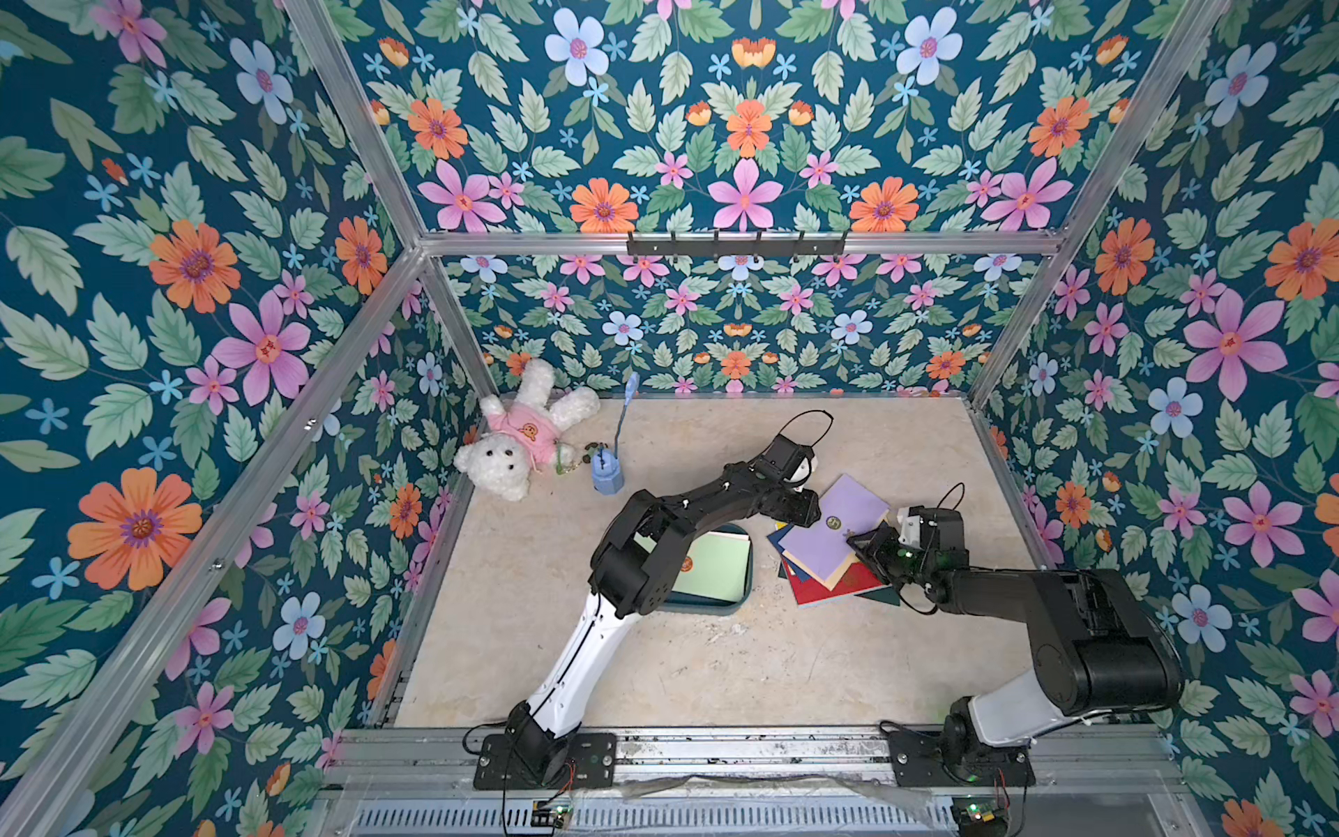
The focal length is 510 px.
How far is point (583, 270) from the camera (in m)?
1.004
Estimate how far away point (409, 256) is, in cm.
92.2
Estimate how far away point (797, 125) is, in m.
0.806
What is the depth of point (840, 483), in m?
1.057
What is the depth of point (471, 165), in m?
0.852
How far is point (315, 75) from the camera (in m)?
0.728
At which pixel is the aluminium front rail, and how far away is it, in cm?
(819, 774), 74.5 cm
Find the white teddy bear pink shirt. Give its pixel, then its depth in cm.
(515, 441), 101.9 cm
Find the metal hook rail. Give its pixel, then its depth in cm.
(757, 247), 93.9 cm
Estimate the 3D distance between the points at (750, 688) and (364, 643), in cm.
63.9
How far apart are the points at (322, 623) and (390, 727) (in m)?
0.201
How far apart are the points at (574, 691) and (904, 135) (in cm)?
95.2
